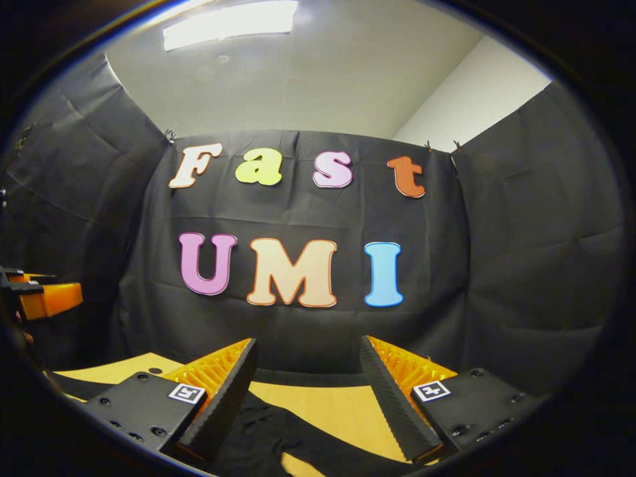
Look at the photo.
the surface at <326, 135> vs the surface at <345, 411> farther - The surface at <326, 135>
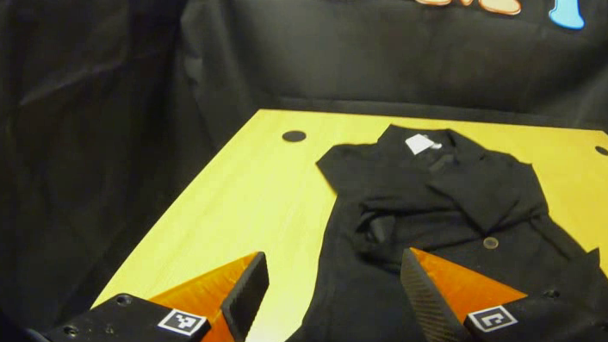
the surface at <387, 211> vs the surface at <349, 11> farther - The surface at <349, 11>
